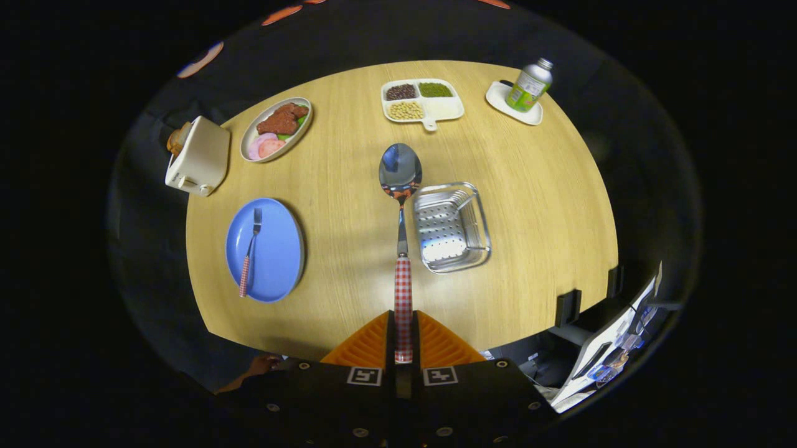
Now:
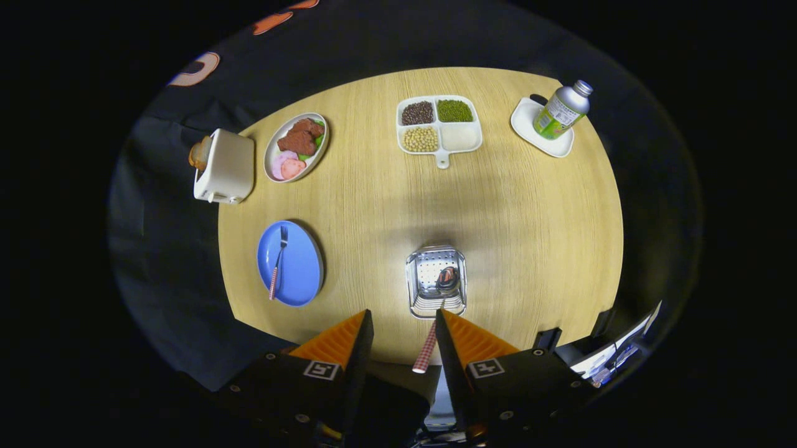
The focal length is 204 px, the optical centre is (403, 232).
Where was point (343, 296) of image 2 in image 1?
[329, 279]
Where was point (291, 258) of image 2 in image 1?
[266, 242]
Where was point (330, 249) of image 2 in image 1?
[312, 224]
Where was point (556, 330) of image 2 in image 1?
[575, 291]
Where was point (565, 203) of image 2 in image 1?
[548, 162]
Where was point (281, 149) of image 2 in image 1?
[260, 132]
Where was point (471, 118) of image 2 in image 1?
[450, 94]
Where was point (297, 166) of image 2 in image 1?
[276, 145]
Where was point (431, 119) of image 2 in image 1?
[414, 96]
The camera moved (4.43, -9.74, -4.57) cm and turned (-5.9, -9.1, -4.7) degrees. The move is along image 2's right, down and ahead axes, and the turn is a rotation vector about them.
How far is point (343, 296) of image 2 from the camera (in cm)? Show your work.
Same point in image 1: (329, 279)
Lens distortion: too large to triangulate
Depth by eye ≈ 37.6 cm
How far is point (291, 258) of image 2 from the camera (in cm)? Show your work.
Same point in image 1: (266, 242)
Lens distortion: too large to triangulate
Depth by eye ≈ 39.8 cm
